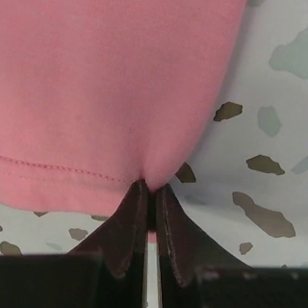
Measure the straight-line distance from the pink t-shirt at x=61, y=33 to the spot at x=129, y=7. Roughly is fine.
Around 24 mm, point to point.

How distant is the spot at x=67, y=246 from the spot at x=102, y=287? Roughly is fine.
My estimate is 162 mm.

distance from camera to the pink t-shirt at x=61, y=33? Roughly is fine.
115 mm or so.

I'd like the distance from the camera to the spot at x=278, y=57. Roughly is fine.
Somewhere near 107 mm.

The spot at x=212, y=23 — depth? Roughly is fine.
103 mm, roughly.

I want to know how far the spot at x=67, y=246 is from the camera. Roughly is fine.
Approximately 193 mm.

Tell me the distance between the camera and the spot at x=129, y=7. Roughly is fine.
Maybe 106 mm.

From where this photo was taken, how far away is the spot at x=102, y=287? Roughly is fine.
39 mm.

